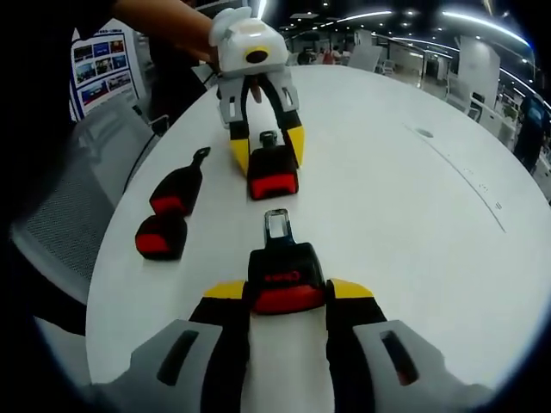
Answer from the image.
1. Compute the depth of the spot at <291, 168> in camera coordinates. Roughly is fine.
About 7 in.
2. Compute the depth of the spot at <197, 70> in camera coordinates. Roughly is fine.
About 37 in.
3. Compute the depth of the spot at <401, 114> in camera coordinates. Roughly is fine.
About 14 in.
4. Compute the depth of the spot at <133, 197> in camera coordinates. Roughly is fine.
About 9 in.
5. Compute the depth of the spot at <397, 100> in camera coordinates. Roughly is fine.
About 18 in.
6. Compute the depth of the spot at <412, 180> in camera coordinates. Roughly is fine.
About 7 in.
